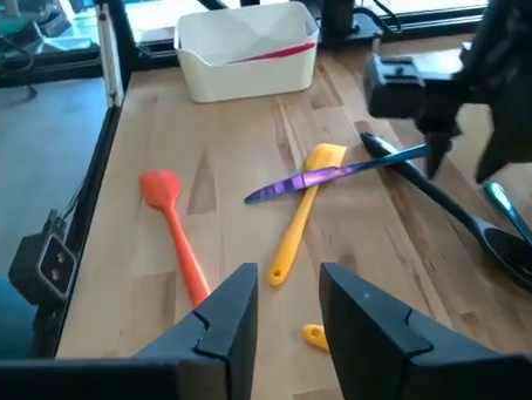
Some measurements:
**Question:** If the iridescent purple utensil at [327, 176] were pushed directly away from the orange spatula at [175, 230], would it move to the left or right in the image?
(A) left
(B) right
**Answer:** (B)

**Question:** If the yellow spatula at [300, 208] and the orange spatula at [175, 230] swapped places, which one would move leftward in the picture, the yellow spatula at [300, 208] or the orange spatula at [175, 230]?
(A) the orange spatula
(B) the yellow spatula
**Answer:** (B)

